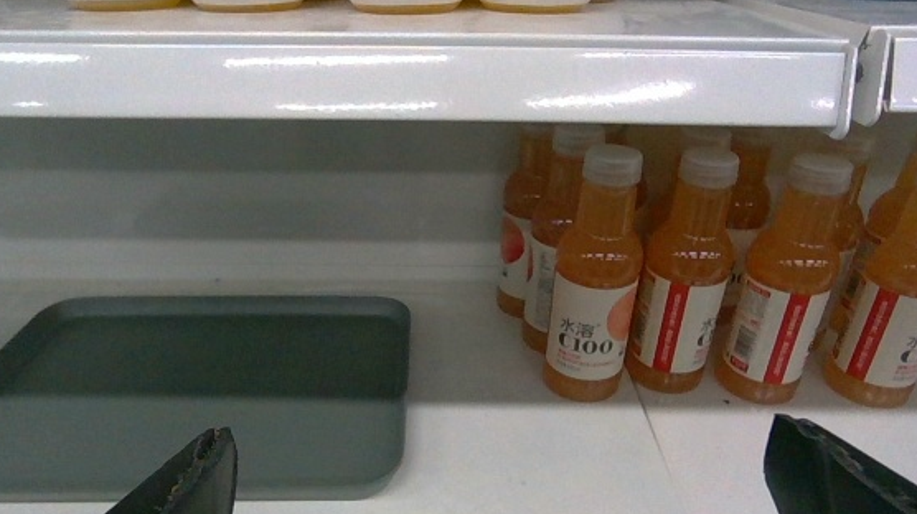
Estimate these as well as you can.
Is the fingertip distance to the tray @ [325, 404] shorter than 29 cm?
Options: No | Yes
No

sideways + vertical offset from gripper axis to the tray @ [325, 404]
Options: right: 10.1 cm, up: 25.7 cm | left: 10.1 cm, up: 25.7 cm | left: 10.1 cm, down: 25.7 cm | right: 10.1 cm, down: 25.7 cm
left: 10.1 cm, down: 25.7 cm

